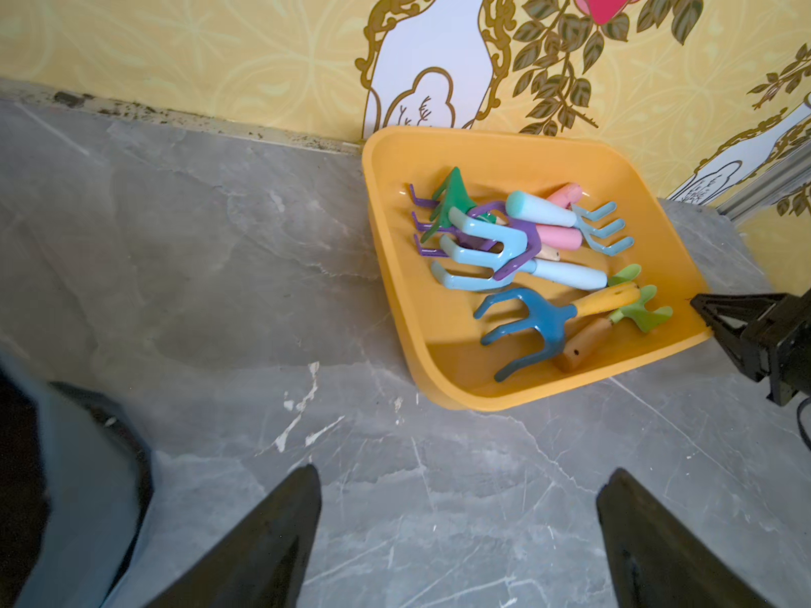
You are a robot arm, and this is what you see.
Sideways move to line up with the glossy storage box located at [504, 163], please. Measure in metres. No need to be exact. Number only. Use signs: + is right.
Answer:
0.05
How far away along the pointing direction is the glossy storage box from the gripper fingertips, in metres? No need to be exact. Number only.
Answer:
0.32
Looking through the gripper camera, what's the vertical distance between the gripper's aim line and the glossy storage box, in metres? No need to be exact. Number only. Use signs: + is up.
Answer:
0.04
